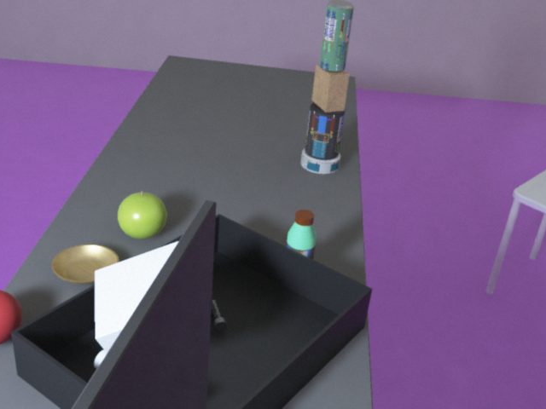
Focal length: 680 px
Query: From the camera's point of view, which is nearer: the bolt at pixel (218, 319) or the can at pixel (323, 133)? Reply in plain English.
Result: I'd say the bolt.
Query: Which is the more faraway one, the box at pixel (330, 89) or the bowl at pixel (83, 262)? Reply in plain English.
Result: The box is further away.
Query: I'm trying to tell which is farther from the camera, the spot at (246, 287) or the spot at (325, 128). Reply in plain English.
Result: The spot at (325, 128).
Query: Please report the distance between the lens and the spot at (3, 349). In cm, please. Reply in plain English.
Result: It's 94.2 cm away.
Query: Please tell me the depth of the spot at (223, 260) as seen from the camera. In cm, please. Reply in plain English.
Result: It's 115.9 cm away.
Query: Now find how far the can at pixel (323, 133) is from the bowl at pixel (83, 262). In cm, please. Reply in plain English.
Result: approx 56.7 cm
